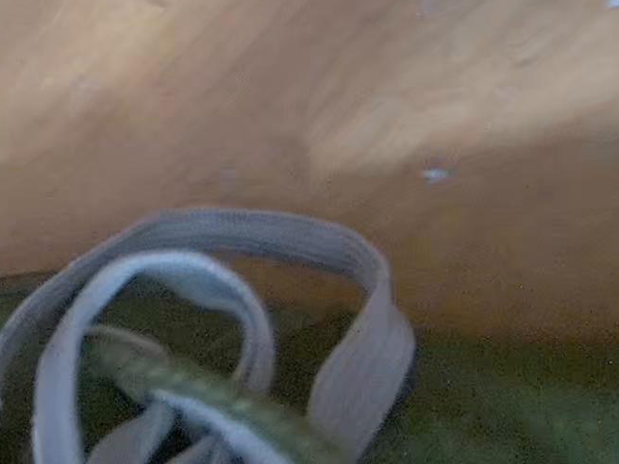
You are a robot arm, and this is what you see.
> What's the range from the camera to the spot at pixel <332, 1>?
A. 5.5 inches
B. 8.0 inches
A
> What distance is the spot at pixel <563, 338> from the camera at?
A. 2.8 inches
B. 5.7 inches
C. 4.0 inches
B
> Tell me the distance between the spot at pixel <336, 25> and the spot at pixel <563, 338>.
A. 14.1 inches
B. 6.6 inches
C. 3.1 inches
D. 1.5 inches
C
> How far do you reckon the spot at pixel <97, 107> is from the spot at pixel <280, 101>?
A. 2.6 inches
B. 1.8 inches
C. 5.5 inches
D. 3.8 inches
B
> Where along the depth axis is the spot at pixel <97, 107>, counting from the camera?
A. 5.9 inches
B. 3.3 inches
A
